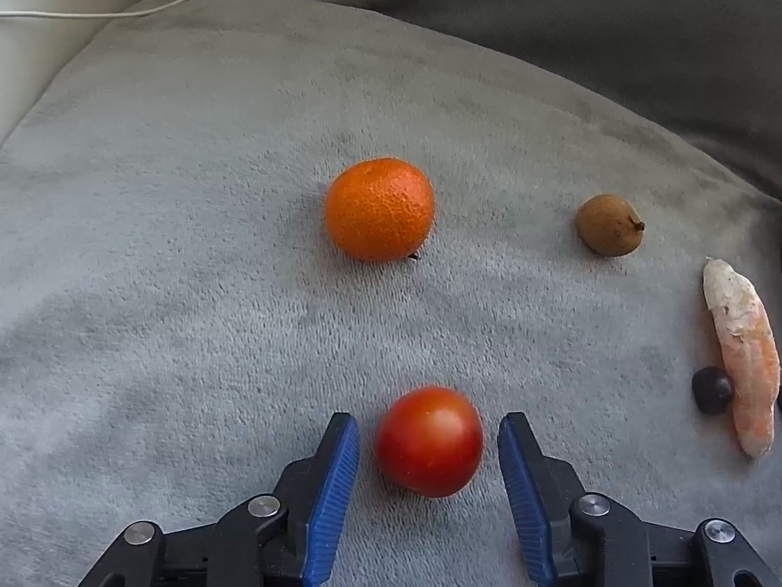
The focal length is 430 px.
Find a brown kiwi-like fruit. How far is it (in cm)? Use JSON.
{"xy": [610, 225], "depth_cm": 16.8}
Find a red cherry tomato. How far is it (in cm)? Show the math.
Position in the image: (431, 433)
Opposite edges: (408, 488), (455, 392)
Span in the image = sqrt((455 - 408)^2 + (488 - 392)^2) = 107 px
Physical span: about 3.0 cm
Distance = focal length * physical span / span in the image = 430 * 3.0 / 107 = 12.1 cm
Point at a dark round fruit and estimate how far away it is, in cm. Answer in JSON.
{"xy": [711, 386], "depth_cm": 16.5}
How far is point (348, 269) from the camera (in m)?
0.148
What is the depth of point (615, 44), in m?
0.226
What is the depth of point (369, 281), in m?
0.149
